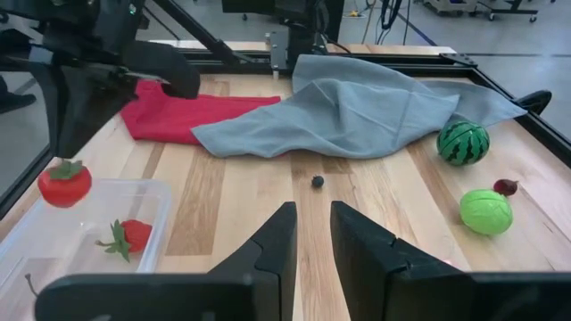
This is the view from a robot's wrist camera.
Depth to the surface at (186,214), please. About 32.6 centimeters from the camera.
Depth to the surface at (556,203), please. 36.2 centimeters or so.
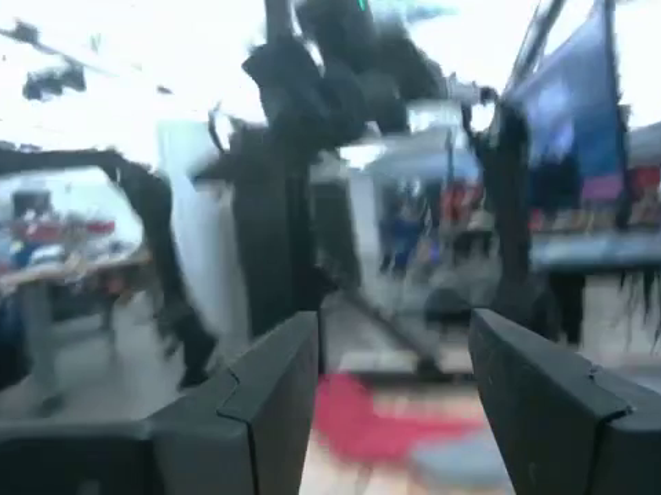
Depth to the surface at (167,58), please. About 303.8 centimeters from the camera.
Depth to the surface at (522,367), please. 7.7 centimeters or so.
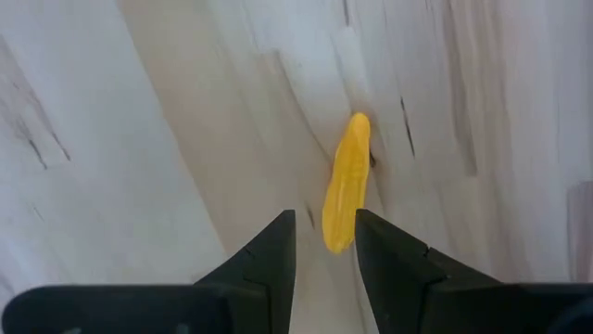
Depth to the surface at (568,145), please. About 15.7 centimeters from the camera.
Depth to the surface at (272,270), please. 6.3 centimeters or so.
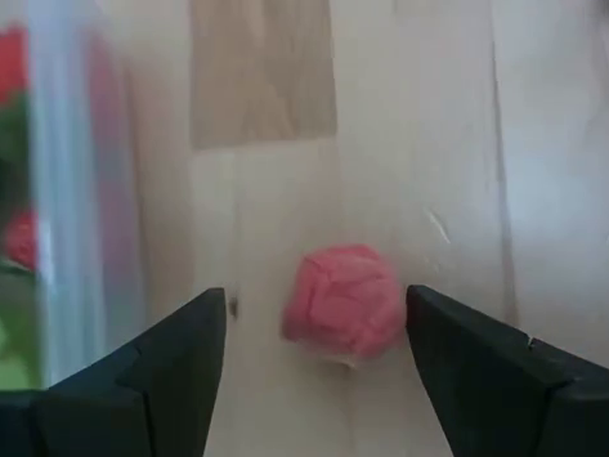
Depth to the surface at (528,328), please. About 11.0 centimeters from the camera.
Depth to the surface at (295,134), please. 12.6 centimeters or so.
